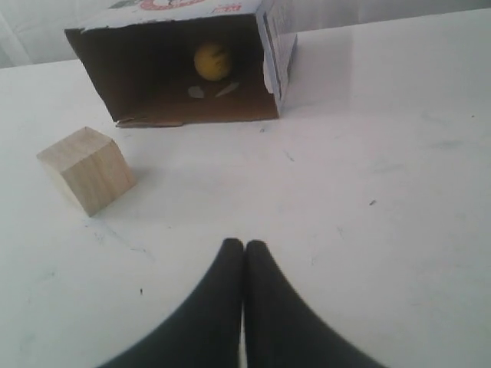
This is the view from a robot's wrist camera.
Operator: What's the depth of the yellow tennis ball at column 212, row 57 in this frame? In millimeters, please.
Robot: About 563 millimeters.
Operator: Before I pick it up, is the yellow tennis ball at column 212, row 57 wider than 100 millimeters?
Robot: No.
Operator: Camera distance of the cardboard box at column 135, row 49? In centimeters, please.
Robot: About 57.4 centimeters.
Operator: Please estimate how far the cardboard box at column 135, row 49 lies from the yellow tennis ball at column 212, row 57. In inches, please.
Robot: About 4.6 inches.
